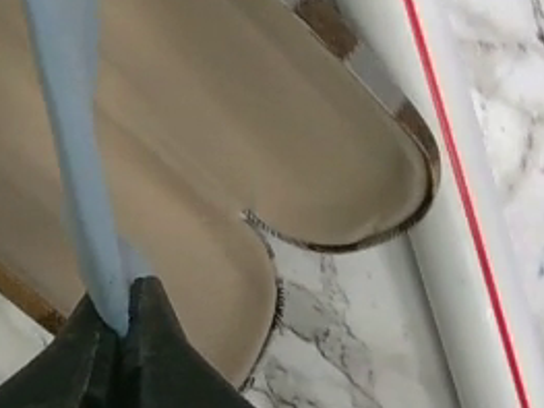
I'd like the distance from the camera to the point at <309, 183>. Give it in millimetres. about 221 mm
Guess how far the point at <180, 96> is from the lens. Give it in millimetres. about 218 mm
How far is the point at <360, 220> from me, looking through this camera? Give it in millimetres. about 215 mm
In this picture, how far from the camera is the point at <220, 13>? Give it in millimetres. about 203 mm
